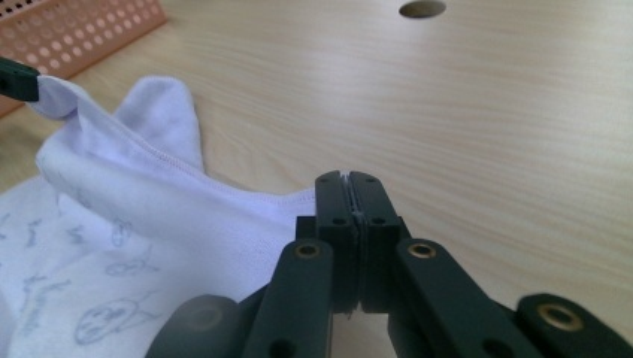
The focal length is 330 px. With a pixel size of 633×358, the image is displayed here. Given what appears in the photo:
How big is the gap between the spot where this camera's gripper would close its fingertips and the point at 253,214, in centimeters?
9.0

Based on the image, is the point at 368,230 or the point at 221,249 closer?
the point at 368,230

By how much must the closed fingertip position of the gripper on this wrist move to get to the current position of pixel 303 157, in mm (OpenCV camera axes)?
(-18, -22, 124)

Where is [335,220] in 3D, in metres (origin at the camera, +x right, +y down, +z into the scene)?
(0.005, 0.011, 0.082)

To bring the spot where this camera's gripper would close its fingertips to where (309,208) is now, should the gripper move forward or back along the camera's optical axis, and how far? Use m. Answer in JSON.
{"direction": "forward", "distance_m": 0.072}

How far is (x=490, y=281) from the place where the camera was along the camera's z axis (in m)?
0.156

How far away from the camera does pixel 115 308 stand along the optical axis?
163 mm

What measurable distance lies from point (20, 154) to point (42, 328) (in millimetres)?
232

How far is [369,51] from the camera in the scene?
1.038 feet

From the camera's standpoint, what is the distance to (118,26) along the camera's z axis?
1.423 ft

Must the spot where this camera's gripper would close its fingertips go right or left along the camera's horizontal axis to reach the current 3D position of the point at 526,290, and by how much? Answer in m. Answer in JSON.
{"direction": "right", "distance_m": 0.090}

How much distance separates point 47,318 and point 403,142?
231mm

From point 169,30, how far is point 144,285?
1.333 feet

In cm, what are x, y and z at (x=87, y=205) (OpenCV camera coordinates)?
(-15.4, 1.8, 21.6)

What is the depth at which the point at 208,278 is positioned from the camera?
170 millimetres

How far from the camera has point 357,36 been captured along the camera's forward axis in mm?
340

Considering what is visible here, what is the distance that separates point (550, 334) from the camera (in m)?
0.049

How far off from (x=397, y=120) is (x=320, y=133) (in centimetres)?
5.9

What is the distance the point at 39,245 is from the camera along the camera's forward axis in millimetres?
211

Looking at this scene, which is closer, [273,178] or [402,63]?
[273,178]

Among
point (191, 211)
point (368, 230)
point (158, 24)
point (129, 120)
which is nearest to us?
point (368, 230)

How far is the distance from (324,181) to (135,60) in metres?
0.408

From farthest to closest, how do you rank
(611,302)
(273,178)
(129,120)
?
(129,120) → (273,178) → (611,302)

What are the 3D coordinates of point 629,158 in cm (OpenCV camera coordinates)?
(18.0, -1.1, 18.6)

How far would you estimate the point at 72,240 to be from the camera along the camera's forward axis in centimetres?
20.6

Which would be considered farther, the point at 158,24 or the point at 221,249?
the point at 158,24
